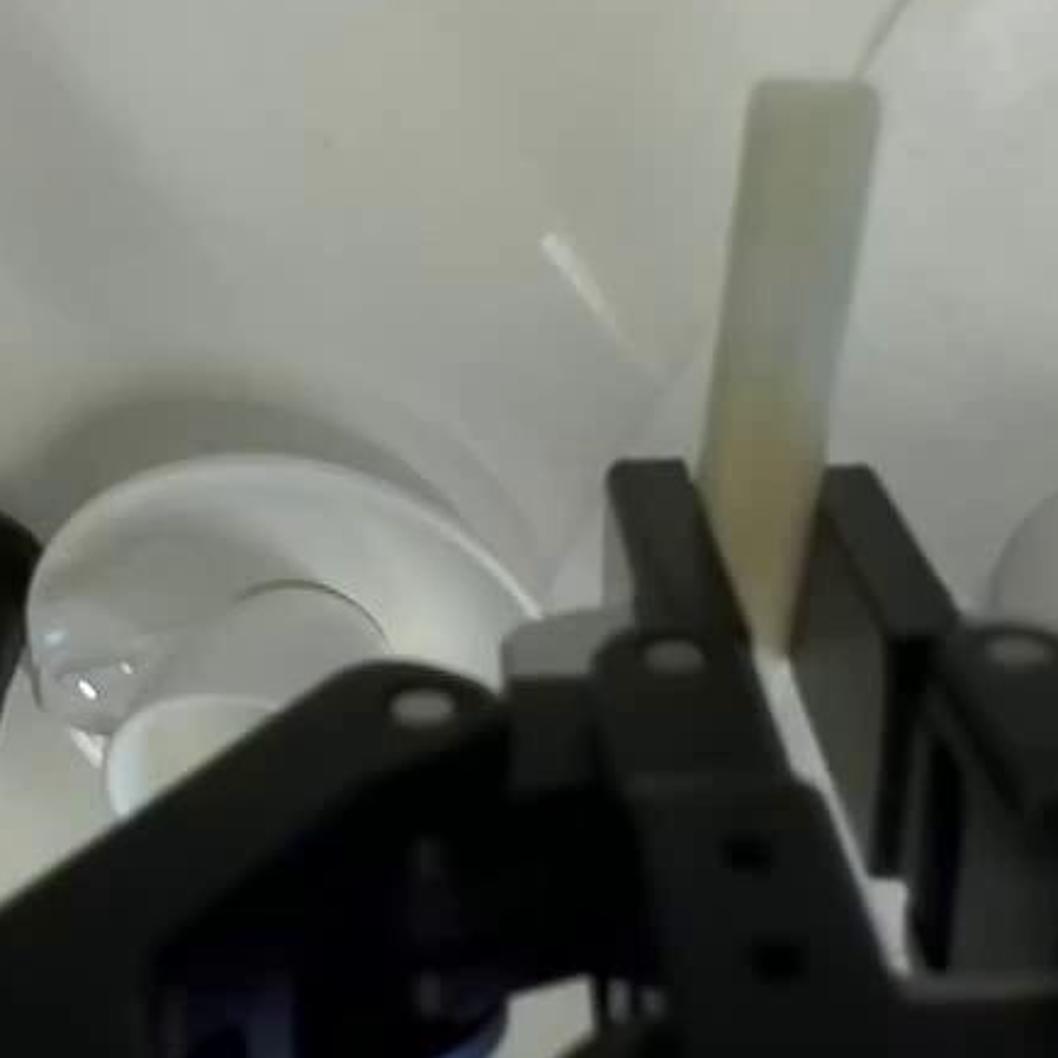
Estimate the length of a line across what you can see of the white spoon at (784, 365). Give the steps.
Real span ≈ 1.1 cm
Edges: (713, 355), (836, 373)
Span in the image = sqrt((836 - 713)^2 + (373 - 355)^2) = 124 px
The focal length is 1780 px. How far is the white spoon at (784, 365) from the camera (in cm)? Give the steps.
Depth = focal length * real span / span in the image = 1780 * 1.1 / 124 = 15.8 cm
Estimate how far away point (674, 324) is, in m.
0.343
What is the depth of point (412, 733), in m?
0.117
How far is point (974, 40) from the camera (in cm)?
29.9
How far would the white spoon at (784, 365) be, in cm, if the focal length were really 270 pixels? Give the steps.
Depth = focal length * real span / span in the image = 270 * 1.1 / 124 = 2.4 cm
